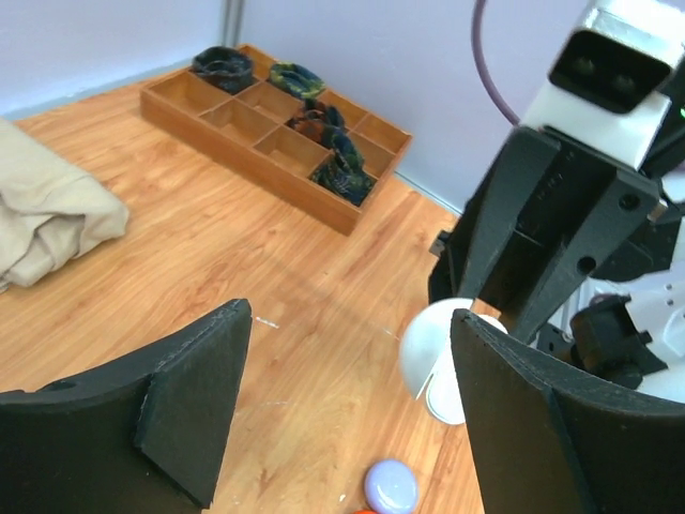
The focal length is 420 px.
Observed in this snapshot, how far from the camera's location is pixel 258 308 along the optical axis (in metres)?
0.46

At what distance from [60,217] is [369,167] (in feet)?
1.44

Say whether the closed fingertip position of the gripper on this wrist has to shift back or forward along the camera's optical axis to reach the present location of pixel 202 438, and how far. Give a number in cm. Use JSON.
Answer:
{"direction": "back", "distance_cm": 4.2}

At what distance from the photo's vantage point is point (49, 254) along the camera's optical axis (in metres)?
0.38

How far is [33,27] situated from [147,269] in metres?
0.34

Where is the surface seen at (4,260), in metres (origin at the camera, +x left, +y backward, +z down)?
(0.308, -0.369, 0.000)

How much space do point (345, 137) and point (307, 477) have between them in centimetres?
41.2

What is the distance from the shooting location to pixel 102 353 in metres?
0.38

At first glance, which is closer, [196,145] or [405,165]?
[196,145]

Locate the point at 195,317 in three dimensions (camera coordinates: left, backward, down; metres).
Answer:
(0.159, -0.430, 0.058)

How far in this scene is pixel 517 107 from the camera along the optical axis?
66.2 centimetres

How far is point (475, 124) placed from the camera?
706 mm

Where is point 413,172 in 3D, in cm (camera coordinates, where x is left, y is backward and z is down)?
(-12.4, -80.7, -16.9)

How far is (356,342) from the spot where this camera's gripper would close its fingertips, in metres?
0.34

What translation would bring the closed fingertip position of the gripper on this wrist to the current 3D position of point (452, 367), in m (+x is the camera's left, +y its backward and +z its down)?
(-0.040, -0.012, 0.023)

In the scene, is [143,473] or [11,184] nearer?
[143,473]

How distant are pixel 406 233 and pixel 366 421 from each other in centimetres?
30.2

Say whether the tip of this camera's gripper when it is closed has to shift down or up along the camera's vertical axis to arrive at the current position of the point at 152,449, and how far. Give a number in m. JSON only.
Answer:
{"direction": "down", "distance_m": 0.018}

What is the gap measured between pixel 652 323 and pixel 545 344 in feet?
0.59

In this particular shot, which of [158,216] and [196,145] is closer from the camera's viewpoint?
[158,216]

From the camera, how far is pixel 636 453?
0.166 ft

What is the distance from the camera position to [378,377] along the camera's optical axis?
459mm

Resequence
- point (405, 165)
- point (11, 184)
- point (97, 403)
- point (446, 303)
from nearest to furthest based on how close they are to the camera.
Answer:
point (97, 403) < point (446, 303) < point (11, 184) < point (405, 165)

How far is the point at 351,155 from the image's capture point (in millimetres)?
569

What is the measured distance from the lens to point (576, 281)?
189 millimetres

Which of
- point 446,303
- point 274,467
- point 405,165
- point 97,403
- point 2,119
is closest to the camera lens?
point 97,403

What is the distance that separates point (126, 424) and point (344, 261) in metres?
0.48
